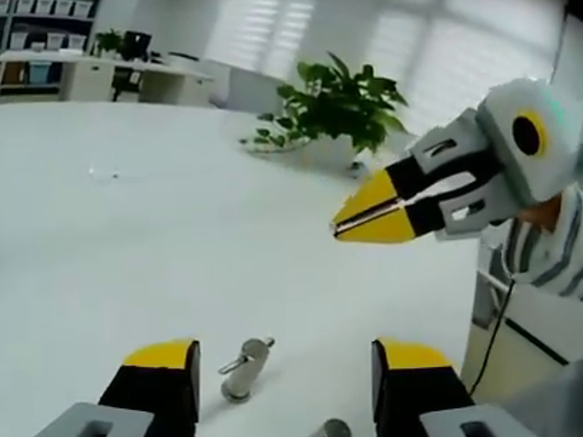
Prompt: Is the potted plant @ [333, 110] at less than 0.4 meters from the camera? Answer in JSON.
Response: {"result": false}

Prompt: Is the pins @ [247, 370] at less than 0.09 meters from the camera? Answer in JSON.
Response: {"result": false}

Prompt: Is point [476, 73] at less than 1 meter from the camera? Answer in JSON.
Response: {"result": false}

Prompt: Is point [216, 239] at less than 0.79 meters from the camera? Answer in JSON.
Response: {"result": true}

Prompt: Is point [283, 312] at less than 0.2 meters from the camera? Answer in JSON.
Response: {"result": false}

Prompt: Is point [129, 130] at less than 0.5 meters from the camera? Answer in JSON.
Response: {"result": false}

